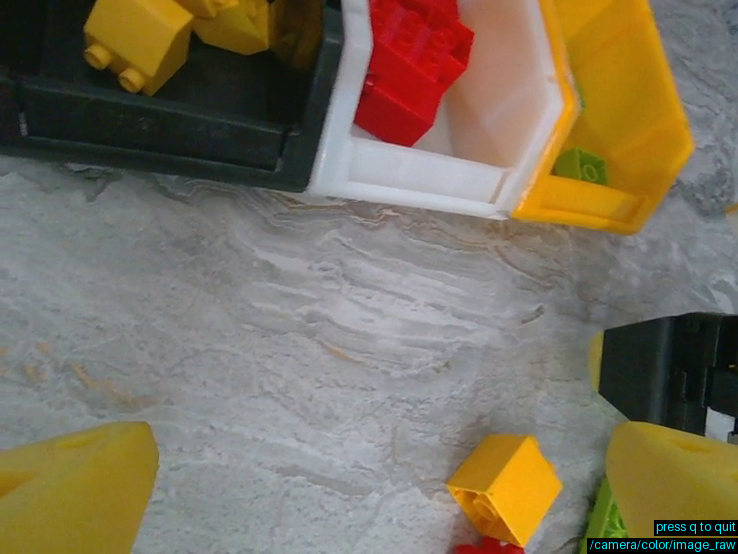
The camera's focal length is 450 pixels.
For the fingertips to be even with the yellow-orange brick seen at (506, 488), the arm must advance 0.077 meters.
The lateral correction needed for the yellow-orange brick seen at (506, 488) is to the right.
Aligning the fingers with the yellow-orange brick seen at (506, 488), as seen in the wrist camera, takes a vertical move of 0.105 meters down.
